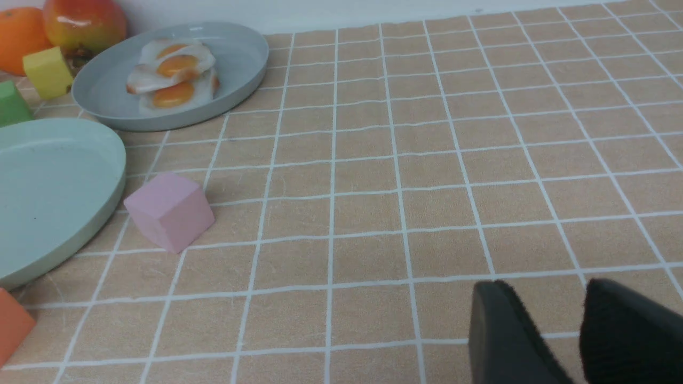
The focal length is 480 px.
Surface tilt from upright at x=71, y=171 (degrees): 87 degrees
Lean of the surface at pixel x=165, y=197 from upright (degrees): 89 degrees
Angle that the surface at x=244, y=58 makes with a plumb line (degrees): 80 degrees
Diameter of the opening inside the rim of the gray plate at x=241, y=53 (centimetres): 17.7 cm
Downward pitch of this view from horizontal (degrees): 42 degrees
